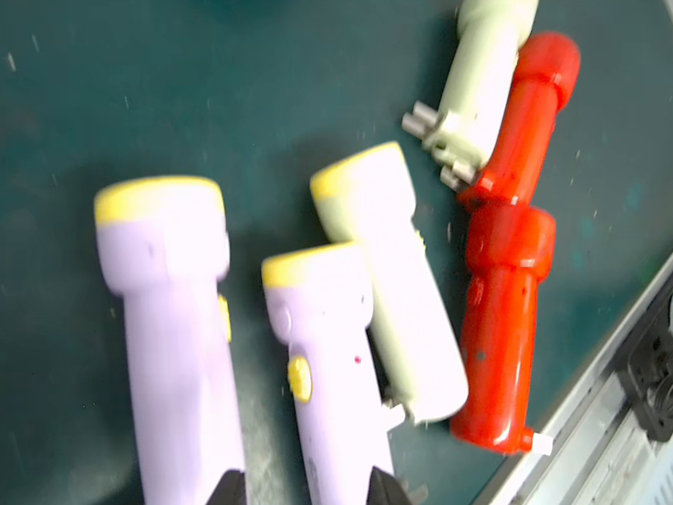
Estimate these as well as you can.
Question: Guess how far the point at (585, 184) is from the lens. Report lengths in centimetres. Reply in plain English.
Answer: From where the picture was taken, the point at (585, 184) is about 34.9 cm away.

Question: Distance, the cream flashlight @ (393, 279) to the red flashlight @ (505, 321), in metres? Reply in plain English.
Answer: A straight line from the cream flashlight @ (393, 279) to the red flashlight @ (505, 321) would be 0.074 m long.

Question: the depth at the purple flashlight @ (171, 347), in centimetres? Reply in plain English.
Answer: The distance between the lens and the purple flashlight @ (171, 347) is 14.0 cm.

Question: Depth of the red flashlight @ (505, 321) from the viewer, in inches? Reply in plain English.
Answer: Looking through the camera, the red flashlight @ (505, 321) is about 9.1 in away.

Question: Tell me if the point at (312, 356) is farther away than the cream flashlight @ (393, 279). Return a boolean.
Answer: false

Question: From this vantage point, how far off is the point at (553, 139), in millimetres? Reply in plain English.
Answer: The estimated depth of the point at (553, 139) from the camera is 336 mm.

